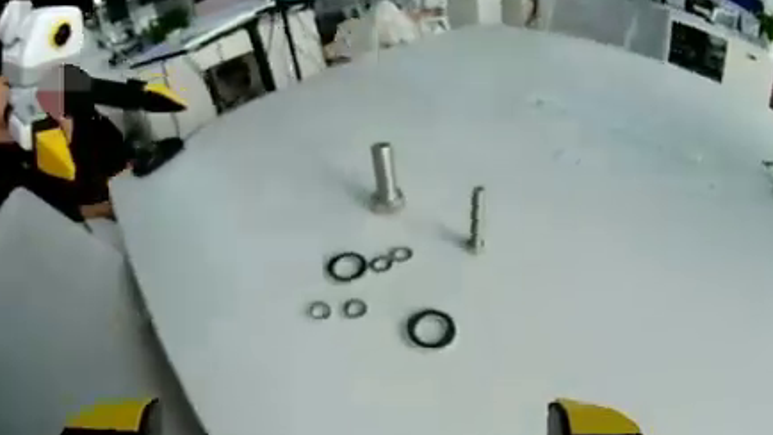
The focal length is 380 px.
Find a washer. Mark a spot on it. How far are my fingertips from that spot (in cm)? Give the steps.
Where the fingertips would meet: at (347, 415), depth ≈ 12.5 cm
Washer: at (442, 318), depth ≈ 25.5 cm
Ahead = object depth - fingertip depth = 25.5 - 12.5 = 13.0 cm
Right of the fingertips ≈ 7.1 cm
Down from the fingertips ≈ -0.8 cm
Distance = √(ahead² + right² + down²) = √(13.0² + 7.1² + (-0.8)²) = 14.8 cm
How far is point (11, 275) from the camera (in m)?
0.272
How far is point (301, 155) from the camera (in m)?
0.479
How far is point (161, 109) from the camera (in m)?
0.347
